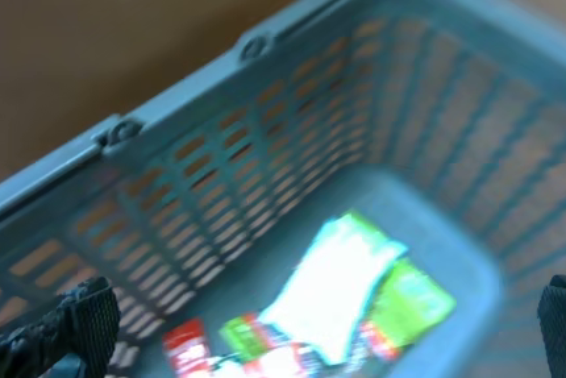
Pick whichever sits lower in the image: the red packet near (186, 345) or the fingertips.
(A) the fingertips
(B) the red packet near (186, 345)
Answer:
(B)
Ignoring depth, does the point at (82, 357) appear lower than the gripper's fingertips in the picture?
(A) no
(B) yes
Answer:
(B)
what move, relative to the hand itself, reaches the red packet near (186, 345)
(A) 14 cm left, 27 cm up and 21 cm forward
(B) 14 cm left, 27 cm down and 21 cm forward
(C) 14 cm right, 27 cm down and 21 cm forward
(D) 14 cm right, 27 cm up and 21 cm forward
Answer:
(B)
